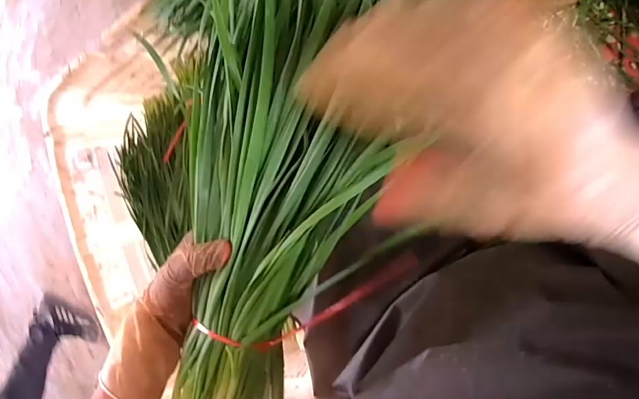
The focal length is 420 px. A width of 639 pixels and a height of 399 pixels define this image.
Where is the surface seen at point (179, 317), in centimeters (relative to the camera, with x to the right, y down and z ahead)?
(-12.0, 9.8, 33.7)

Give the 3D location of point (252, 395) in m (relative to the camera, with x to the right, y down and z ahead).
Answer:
(-0.058, 0.163, 0.324)

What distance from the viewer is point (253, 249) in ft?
0.988

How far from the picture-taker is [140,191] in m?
0.867

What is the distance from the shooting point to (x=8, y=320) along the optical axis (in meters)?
1.798

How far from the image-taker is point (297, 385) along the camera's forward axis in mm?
589

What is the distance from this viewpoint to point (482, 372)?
0.745 ft

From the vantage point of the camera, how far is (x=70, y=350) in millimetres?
1394

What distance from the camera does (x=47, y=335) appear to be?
1.184 m

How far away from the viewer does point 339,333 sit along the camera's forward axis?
1.499 feet

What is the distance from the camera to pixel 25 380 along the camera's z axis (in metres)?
0.995

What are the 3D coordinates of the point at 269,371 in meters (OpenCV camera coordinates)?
(-0.044, 0.145, 0.337)
